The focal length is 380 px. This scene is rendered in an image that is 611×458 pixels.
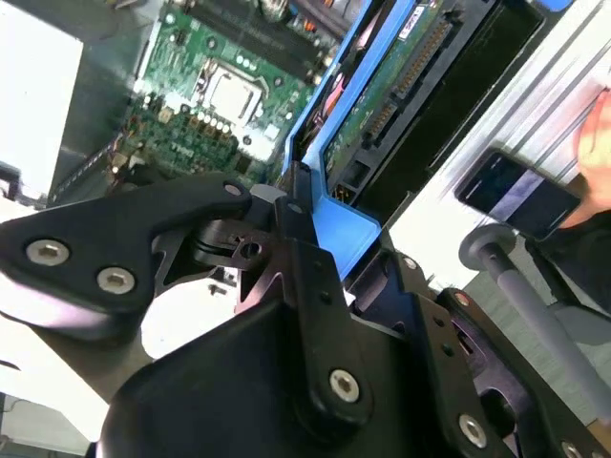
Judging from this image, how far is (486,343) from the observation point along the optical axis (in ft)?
0.341

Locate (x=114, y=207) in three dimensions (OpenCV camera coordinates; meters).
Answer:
(-0.042, -0.004, 0.082)

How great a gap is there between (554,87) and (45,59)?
1.606 feet

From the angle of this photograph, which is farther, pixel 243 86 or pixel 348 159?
pixel 243 86

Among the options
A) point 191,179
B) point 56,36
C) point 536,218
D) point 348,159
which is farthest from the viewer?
point 536,218

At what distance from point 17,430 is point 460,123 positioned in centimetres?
273.5

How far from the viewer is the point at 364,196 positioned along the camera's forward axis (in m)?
0.134

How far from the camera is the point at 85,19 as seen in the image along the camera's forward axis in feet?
0.910

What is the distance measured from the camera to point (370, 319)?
121 millimetres

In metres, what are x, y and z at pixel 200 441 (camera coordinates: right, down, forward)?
(-0.015, 0.031, 0.054)

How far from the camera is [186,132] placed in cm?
42.2

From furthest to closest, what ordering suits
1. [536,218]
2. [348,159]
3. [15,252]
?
[536,218]
[348,159]
[15,252]

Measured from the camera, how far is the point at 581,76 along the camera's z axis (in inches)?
16.43

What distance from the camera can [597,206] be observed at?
519mm

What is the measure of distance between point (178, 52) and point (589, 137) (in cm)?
46.9

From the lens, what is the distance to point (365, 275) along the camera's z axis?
131mm

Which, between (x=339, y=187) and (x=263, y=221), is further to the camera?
(x=339, y=187)

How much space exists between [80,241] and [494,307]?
1.974 meters

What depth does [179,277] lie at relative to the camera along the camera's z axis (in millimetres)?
100

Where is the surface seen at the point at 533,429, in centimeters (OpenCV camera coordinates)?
(5.1, 4.5, 8.4)

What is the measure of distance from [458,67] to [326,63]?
0.291 metres

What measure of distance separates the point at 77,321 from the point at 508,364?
0.099 meters
